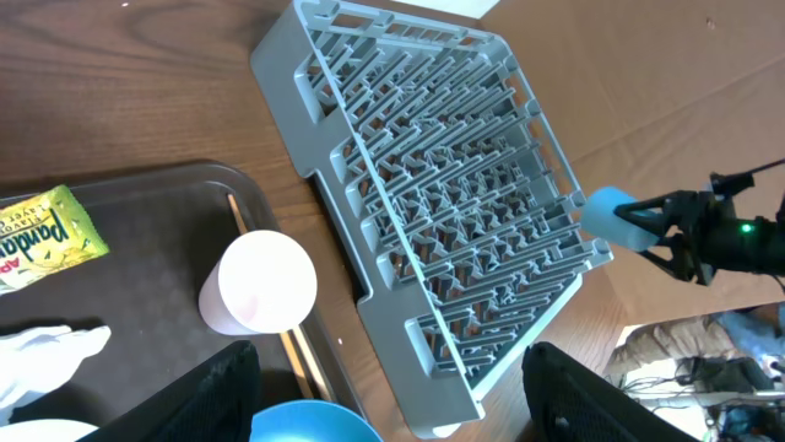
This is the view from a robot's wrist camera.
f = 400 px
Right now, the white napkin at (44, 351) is 26.6 cm from the gripper tips.
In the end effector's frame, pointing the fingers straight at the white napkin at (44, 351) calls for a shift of 21.6 cm to the left and 10.7 cm down.
